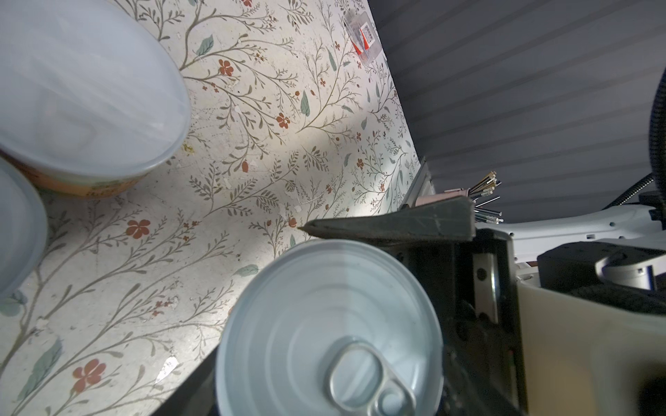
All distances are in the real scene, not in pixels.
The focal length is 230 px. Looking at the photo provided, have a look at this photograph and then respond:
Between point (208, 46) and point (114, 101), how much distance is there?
0.161 m

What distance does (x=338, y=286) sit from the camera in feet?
0.257

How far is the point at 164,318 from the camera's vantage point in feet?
0.583

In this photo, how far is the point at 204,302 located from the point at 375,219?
17.4 centimetres

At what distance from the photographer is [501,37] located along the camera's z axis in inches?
18.25

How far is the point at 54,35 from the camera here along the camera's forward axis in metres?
0.090

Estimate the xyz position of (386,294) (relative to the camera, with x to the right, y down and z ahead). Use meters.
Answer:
(0.018, 0.028, 0.081)

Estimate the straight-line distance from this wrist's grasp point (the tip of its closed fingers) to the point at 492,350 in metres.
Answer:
0.070

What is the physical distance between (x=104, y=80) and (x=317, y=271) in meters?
0.120

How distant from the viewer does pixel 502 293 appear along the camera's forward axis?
114 mm

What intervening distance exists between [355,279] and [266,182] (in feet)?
0.664

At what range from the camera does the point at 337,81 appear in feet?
1.241

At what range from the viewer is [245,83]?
0.822 feet

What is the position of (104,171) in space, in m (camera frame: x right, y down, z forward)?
(-0.098, -0.015, 0.100)

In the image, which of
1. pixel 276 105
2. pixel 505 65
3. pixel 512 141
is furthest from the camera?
pixel 512 141

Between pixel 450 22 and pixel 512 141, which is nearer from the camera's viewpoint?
pixel 450 22

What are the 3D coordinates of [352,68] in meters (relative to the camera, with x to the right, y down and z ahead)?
(0.033, -0.231, 0.414)

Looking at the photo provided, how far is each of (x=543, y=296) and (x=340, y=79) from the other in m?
0.378

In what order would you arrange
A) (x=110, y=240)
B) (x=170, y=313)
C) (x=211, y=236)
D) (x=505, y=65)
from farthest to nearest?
1. (x=505, y=65)
2. (x=211, y=236)
3. (x=170, y=313)
4. (x=110, y=240)

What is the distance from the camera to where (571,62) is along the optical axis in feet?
1.425

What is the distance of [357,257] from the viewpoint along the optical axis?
7.9cm

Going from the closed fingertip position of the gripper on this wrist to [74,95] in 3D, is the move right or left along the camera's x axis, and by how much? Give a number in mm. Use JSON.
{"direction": "left", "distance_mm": 103}

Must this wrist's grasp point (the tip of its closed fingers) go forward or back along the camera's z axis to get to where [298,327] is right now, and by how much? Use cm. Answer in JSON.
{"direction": "back", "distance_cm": 1.9}

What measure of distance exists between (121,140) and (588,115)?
2.322ft

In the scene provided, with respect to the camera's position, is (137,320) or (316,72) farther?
(316,72)

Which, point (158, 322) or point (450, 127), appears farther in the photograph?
point (450, 127)

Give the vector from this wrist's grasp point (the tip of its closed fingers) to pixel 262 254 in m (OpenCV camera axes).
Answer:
(-0.074, -0.005, 0.153)
